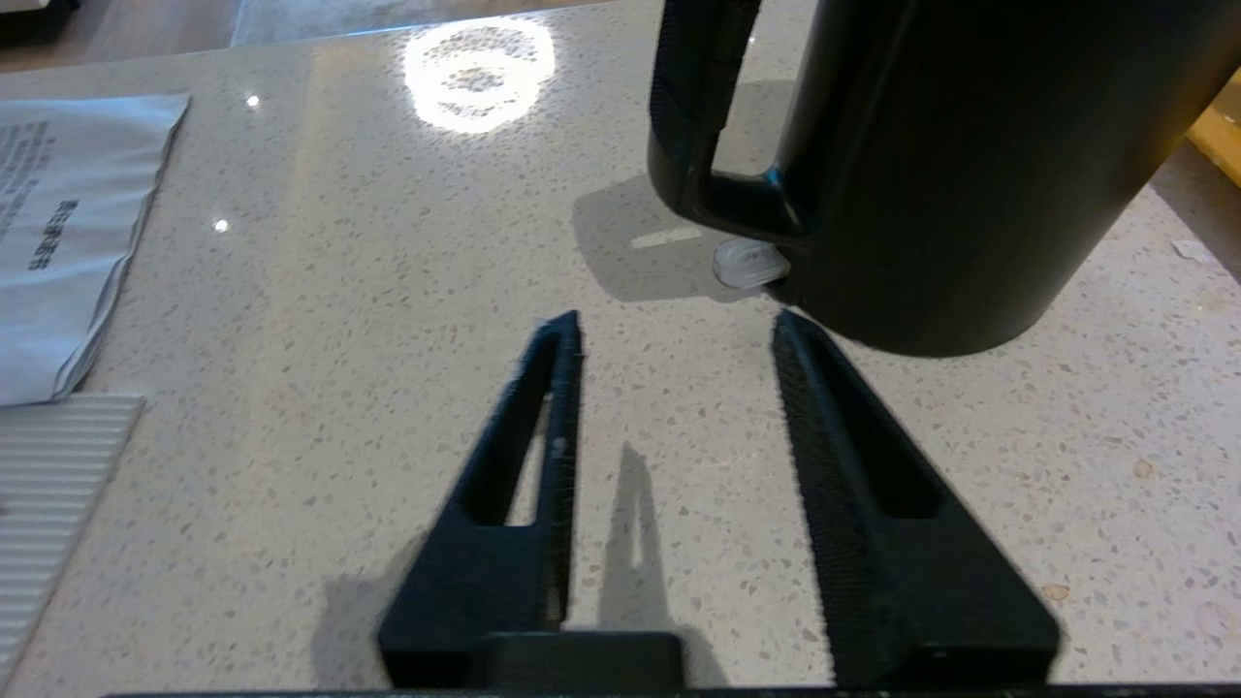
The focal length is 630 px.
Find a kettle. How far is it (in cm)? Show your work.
Position in the image: (961, 166)
Edges: (650, 178), (1149, 178)
Apparent size = 1149 - 650 = 499 px
Physical size: about 15.9 cm
Depth = focal length * physical size / apparent size = 630 * 15.9 / 499 = 20.1 cm
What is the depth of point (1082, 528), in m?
0.23
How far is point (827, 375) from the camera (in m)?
0.12
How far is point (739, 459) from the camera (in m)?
0.24
